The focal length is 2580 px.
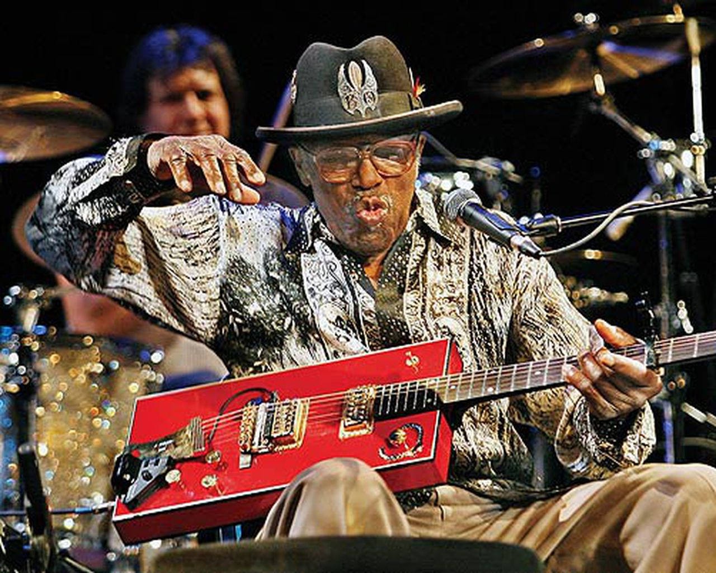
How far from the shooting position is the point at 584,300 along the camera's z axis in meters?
10.7

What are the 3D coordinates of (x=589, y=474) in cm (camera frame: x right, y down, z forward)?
(53, 44, 597)

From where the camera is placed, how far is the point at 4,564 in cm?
620

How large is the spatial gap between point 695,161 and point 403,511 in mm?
4592

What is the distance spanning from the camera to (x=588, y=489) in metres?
5.63

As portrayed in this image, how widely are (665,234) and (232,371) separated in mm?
3889

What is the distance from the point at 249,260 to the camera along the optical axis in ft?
21.6

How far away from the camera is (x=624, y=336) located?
18.1 feet

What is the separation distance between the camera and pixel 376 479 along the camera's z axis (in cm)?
474

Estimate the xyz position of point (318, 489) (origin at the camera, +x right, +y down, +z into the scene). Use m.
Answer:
(-0.07, 0.37, 4.70)

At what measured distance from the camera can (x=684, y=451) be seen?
412 inches

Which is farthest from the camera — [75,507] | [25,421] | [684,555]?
[75,507]

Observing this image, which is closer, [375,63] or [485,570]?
[485,570]

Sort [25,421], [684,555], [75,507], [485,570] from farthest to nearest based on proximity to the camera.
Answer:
[75,507] > [25,421] > [684,555] > [485,570]

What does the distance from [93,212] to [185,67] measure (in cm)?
427

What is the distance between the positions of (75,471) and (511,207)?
7.57ft

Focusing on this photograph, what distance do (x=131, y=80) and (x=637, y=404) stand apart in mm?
5503

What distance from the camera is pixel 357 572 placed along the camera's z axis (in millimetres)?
4090

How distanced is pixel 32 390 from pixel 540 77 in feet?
17.4

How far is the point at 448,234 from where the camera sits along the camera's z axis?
259 inches

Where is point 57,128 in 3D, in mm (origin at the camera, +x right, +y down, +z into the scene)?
(-1210, -636, 10391)

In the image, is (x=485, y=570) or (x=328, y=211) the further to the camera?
(x=328, y=211)

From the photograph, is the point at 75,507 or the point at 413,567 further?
the point at 75,507
